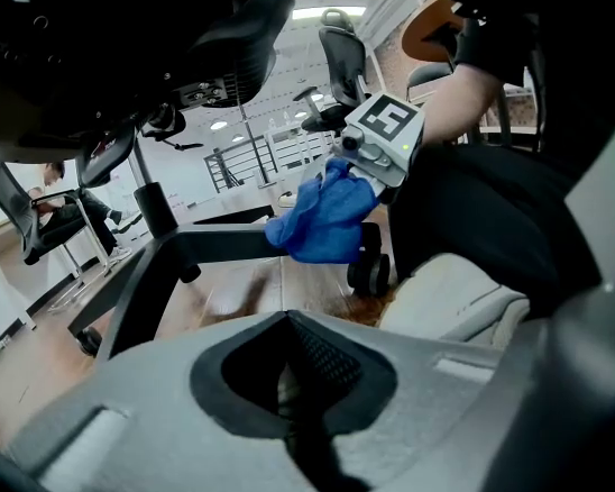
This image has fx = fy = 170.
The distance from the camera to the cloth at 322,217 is seventeen centimetres.
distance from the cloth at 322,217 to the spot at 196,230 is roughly seventeen centimetres
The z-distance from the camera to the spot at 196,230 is twenty centimetres.
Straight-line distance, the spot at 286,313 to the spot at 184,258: twenty-one centimetres.
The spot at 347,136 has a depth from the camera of seventeen centimetres.
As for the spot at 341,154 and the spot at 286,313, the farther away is the spot at 341,154.
